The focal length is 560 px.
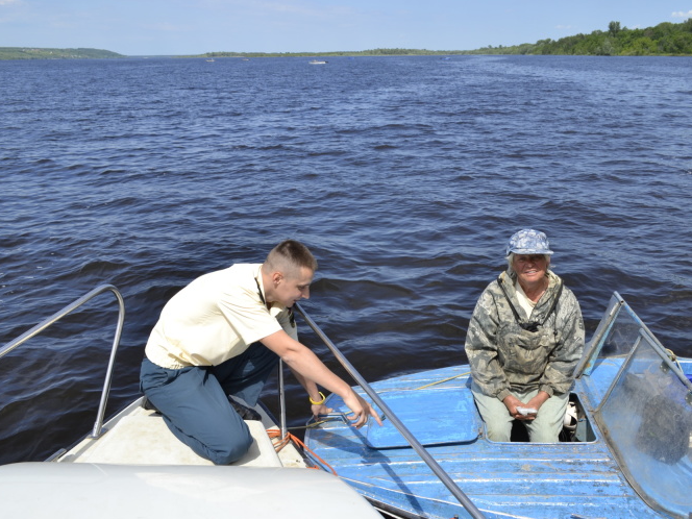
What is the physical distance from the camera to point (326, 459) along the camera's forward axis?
4.41 metres

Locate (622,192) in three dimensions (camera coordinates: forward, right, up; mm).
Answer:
(15229, 7643, 1858)

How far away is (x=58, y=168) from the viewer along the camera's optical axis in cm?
1877

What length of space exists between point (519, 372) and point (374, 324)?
13.5 ft

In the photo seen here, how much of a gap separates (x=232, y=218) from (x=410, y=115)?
18.8m

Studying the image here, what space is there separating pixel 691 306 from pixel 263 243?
8.06m

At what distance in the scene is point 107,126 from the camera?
27783mm

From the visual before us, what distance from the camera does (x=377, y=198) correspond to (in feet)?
49.8

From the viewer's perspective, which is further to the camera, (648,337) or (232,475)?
(648,337)

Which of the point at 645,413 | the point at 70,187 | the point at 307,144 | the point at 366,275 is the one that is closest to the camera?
the point at 645,413

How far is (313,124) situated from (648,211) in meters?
17.7

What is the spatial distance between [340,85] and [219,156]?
35.0m

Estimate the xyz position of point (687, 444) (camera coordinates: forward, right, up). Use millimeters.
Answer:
(3508, 2184, -1184)

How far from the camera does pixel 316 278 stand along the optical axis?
33.6ft

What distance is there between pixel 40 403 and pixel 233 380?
12.5 feet

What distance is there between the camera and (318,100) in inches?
1543

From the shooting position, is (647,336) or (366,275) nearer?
(647,336)

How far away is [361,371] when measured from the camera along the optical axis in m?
7.56

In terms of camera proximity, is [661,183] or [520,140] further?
[520,140]

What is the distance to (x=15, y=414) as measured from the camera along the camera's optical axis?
6877mm

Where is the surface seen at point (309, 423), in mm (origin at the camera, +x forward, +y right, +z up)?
(4893, -318, -1421)

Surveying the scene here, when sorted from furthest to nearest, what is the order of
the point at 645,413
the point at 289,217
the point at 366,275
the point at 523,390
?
the point at 289,217 > the point at 366,275 > the point at 523,390 > the point at 645,413

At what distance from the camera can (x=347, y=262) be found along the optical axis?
1089cm
